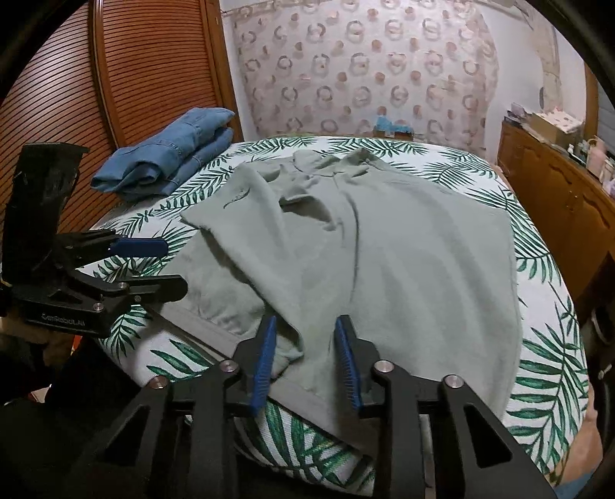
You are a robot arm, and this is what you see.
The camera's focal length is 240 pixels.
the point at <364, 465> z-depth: 8.0 centimeters
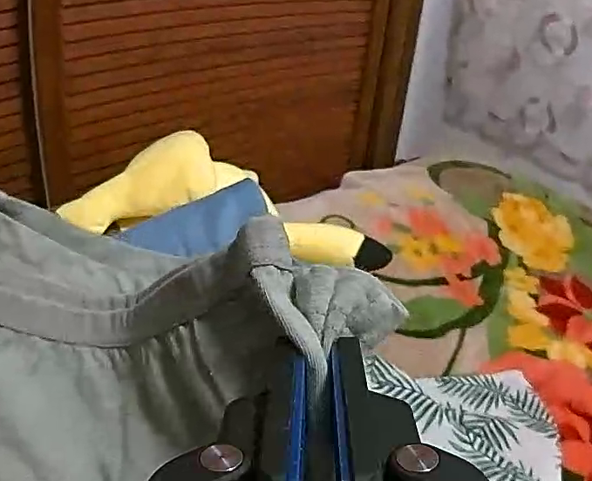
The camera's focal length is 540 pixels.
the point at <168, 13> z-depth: 72.6 centimeters
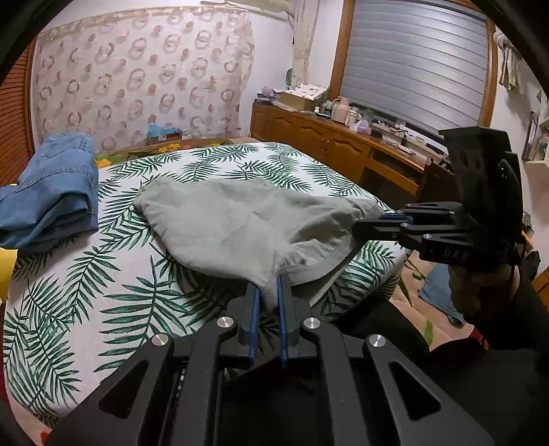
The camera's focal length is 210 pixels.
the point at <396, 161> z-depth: 115.1 centimeters
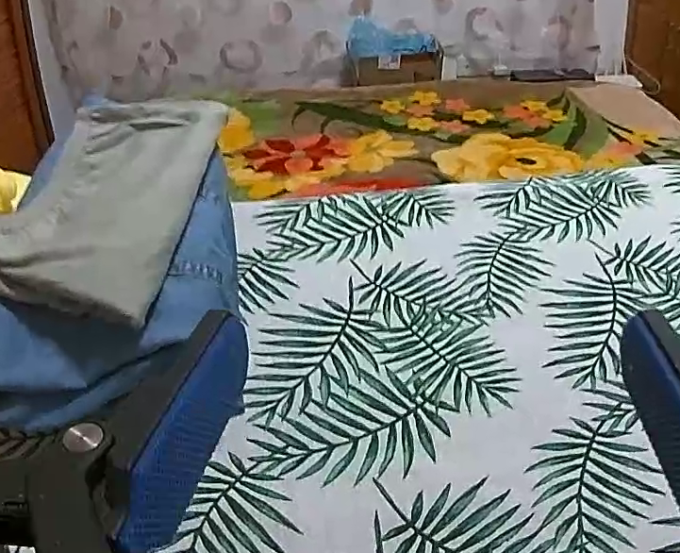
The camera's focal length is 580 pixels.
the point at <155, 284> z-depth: 30.8 centimeters
